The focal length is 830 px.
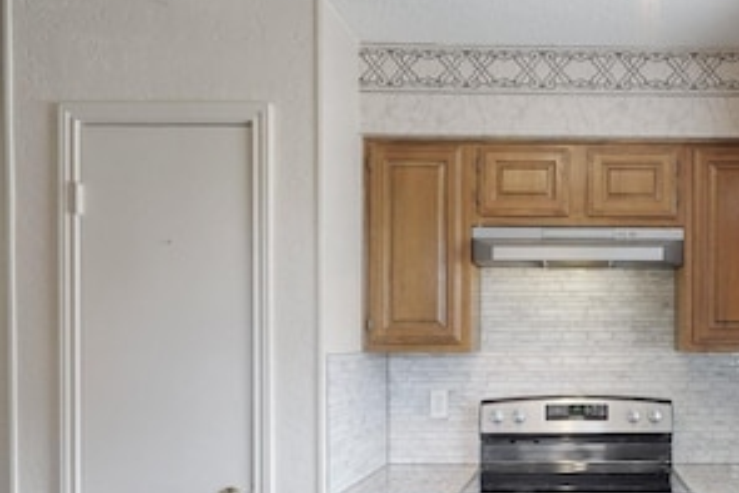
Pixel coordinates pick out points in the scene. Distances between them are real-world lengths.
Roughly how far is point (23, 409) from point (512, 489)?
1609 millimetres

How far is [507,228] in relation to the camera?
295cm

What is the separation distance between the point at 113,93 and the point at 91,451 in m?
1.09

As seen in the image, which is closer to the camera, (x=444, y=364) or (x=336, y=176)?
(x=336, y=176)

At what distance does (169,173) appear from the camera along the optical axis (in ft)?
8.68

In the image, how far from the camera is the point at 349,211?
9.40 ft

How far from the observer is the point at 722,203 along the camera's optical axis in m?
2.93

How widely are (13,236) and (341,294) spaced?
3.29ft

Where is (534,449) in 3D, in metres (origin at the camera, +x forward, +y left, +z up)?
(3.14, -0.64, -0.79)

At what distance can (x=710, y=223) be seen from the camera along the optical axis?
2932 mm

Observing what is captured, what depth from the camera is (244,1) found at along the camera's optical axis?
2.66 m

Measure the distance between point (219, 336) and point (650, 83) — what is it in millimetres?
1724

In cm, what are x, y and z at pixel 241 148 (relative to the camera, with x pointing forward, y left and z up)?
(263, 38, 29)

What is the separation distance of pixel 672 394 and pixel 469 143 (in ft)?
4.13

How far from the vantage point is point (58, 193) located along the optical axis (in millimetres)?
2664

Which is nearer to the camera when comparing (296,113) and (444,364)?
(296,113)

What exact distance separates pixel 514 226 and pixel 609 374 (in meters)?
0.74

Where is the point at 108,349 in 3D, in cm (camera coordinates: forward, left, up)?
(260, 78, -32)

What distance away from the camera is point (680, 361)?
3.16 meters

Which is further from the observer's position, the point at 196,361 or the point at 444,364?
the point at 444,364

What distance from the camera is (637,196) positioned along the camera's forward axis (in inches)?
116
